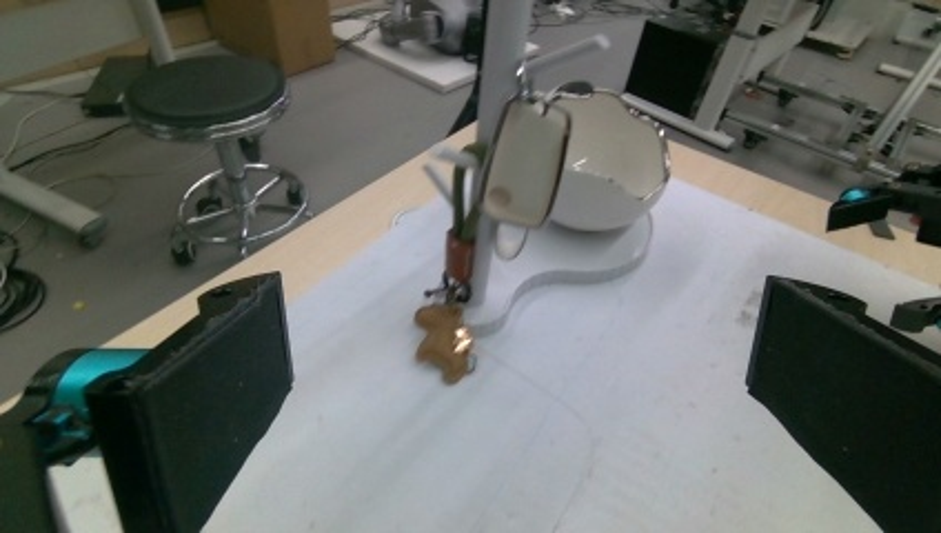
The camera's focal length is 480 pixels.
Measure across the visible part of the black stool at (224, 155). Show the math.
Actual size ~ 42.4 cm
Edge pixels: (193, 57), (252, 241)
Apparent size = sqrt((252 - 193)**2 + (241 - 57)**2) = 193 px
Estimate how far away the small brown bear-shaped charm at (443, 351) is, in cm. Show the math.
Actual size ~ 5.3 cm
Edge pixels: (443, 305), (443, 380)
Apparent size = 380 - 305 = 75 px
Distance = focal length * actual size / apparent size = 480 * 5.3 / 75 = 33.9 cm
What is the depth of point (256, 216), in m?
1.218
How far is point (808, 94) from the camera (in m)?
2.174
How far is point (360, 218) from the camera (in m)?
0.470
